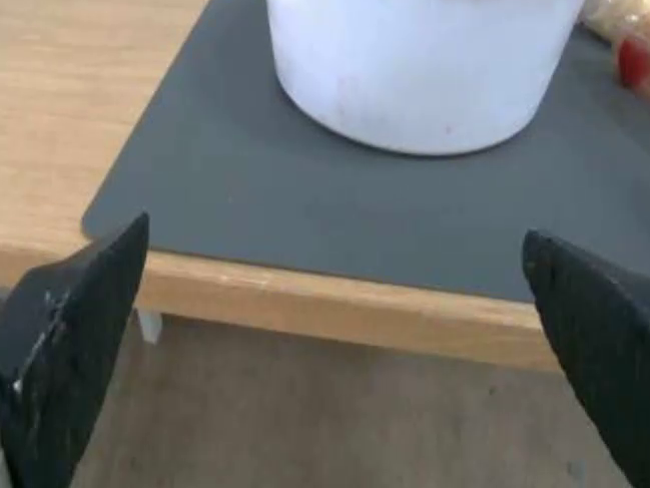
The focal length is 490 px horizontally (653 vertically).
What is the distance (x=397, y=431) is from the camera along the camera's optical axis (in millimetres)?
1071

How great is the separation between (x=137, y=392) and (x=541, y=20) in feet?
3.517

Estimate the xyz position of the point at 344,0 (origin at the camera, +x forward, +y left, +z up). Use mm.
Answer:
(244, -9, 91)

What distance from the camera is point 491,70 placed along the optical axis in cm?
26.1

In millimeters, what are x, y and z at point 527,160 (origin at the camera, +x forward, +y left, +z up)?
(300, -120, 37)

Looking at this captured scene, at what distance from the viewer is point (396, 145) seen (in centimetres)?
28.7

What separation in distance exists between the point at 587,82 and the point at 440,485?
2.549ft

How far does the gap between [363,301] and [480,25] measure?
0.379ft

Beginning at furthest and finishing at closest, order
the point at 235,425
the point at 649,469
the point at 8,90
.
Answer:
the point at 235,425
the point at 8,90
the point at 649,469

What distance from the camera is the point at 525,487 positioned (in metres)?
1.007

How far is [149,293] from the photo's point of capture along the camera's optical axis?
238 millimetres

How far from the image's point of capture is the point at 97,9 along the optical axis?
1.347 feet

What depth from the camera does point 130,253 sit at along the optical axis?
0.115m

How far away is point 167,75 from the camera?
339 mm

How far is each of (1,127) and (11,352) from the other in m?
0.274

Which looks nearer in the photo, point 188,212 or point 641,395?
point 641,395

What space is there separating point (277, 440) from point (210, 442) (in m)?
0.145

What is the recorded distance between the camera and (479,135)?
28.9 centimetres

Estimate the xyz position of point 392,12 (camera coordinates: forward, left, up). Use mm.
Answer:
(239, -32, 84)

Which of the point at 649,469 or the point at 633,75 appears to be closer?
the point at 649,469

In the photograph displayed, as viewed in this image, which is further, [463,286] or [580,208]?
[580,208]

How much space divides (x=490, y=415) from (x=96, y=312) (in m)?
1.127

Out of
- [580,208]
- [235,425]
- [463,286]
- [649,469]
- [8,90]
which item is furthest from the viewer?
[235,425]
